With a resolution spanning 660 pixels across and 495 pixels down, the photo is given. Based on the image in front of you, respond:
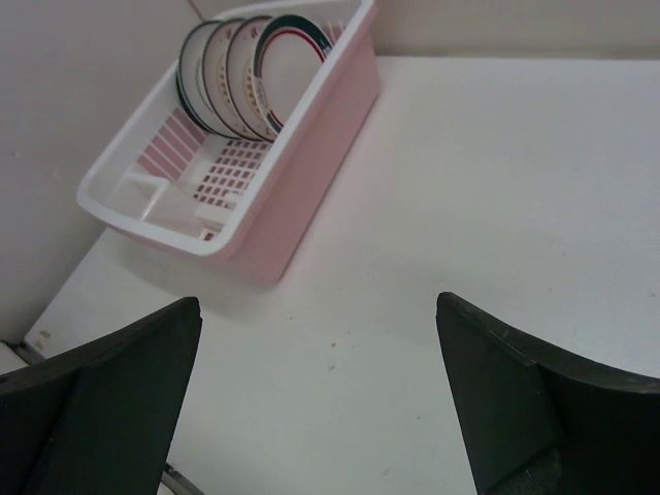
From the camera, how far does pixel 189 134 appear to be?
68.1 cm

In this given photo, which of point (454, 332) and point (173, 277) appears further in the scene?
point (173, 277)

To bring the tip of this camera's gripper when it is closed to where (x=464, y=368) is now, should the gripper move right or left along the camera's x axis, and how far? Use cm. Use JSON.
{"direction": "right", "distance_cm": 4.3}

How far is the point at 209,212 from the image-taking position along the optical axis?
604 mm

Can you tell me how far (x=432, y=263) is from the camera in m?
0.479

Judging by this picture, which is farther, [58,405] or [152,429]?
[152,429]

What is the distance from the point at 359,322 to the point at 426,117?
12.73 inches

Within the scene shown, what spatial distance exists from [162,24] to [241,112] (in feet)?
1.320

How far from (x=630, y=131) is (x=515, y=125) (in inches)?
5.02

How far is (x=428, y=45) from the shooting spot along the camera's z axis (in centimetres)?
66.3

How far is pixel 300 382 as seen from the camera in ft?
1.522

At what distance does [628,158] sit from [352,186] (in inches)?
13.08

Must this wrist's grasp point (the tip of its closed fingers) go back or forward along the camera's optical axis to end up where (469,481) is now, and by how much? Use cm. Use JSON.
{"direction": "forward", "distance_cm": 21.2}

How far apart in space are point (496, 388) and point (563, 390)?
29mm

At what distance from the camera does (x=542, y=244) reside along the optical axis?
0.442 m

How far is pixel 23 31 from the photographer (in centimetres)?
62.3

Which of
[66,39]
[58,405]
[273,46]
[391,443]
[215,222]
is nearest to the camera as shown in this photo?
[58,405]

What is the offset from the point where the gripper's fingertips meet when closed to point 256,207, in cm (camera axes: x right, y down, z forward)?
(-7.5, -6.5, 28.4)

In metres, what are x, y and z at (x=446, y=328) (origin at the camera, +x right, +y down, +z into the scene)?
(0.038, 0.026, 0.136)

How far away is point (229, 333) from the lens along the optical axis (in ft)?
1.753

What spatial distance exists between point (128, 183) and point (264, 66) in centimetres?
26.6

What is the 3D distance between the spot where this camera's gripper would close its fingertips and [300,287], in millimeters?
383

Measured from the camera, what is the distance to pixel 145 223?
0.467 meters

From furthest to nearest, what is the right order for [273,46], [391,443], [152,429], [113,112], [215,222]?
[113,112] → [215,222] → [273,46] → [391,443] → [152,429]

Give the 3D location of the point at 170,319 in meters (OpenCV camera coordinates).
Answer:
(-0.048, 0.020, 0.121)

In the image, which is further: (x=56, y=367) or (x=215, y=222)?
(x=215, y=222)

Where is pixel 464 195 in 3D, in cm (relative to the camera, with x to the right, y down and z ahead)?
(16.6, -6.9, 50.9)
